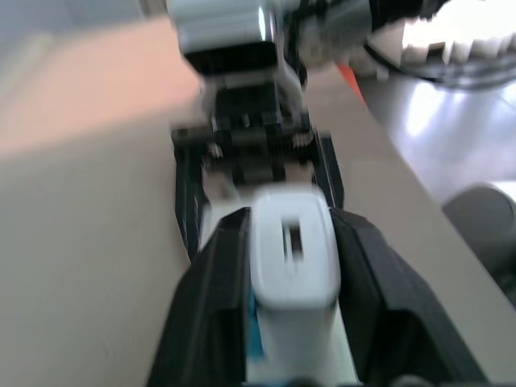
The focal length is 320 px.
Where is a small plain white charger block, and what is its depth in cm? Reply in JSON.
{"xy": [294, 255], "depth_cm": 7.8}
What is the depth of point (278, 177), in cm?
18.4
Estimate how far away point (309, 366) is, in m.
0.085
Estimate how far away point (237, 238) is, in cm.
7.8
